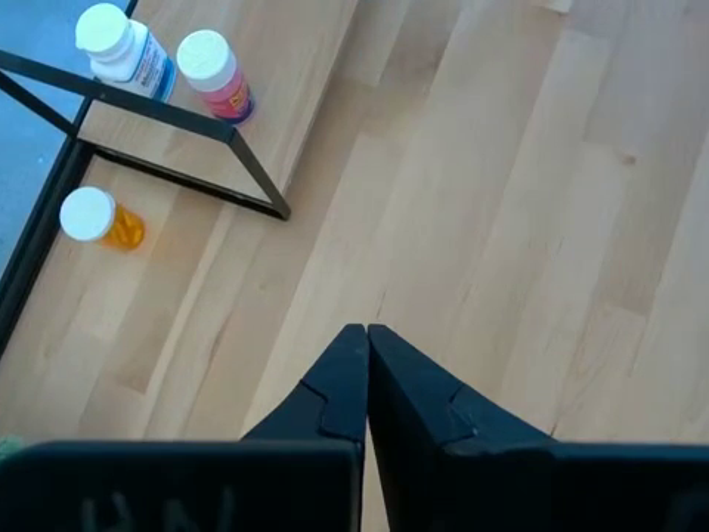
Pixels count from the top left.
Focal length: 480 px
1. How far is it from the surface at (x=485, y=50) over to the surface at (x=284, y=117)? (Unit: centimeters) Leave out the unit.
20.3
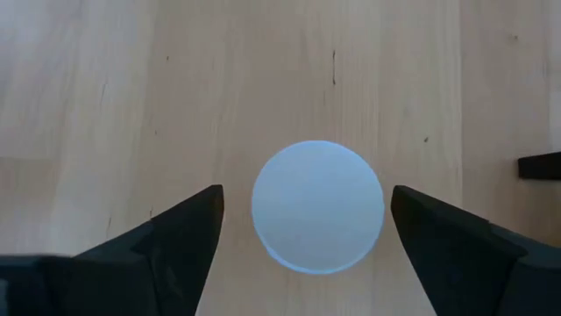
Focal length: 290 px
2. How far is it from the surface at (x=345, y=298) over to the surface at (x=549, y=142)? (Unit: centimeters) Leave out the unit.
14.2
